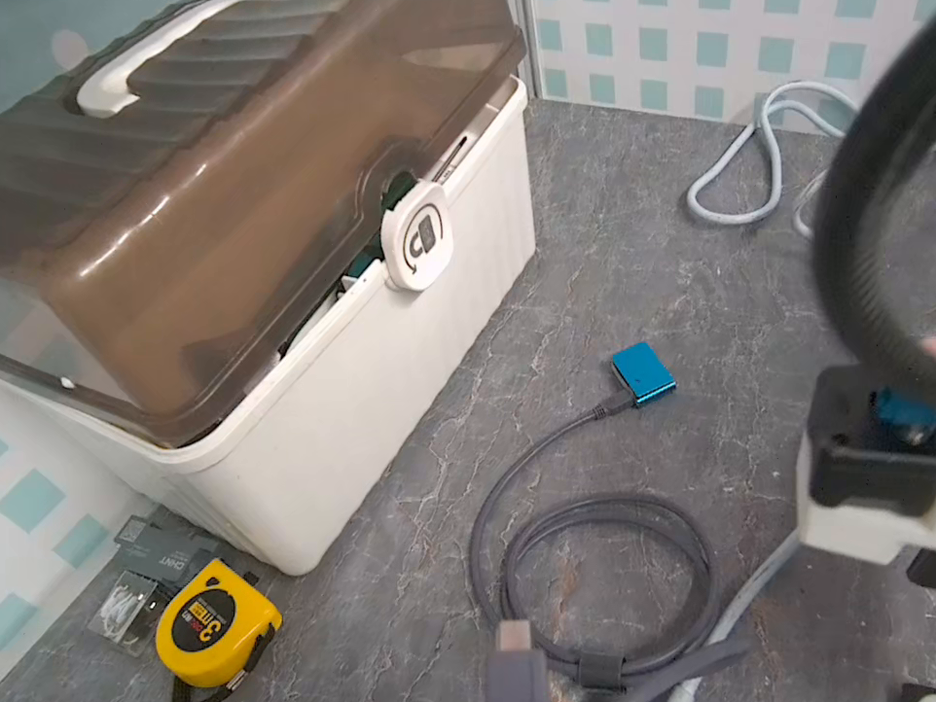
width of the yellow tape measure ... 5.8 centimetres
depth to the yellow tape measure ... 35.6 centimetres
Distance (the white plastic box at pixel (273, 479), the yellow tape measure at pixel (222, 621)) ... 8.9 centimetres
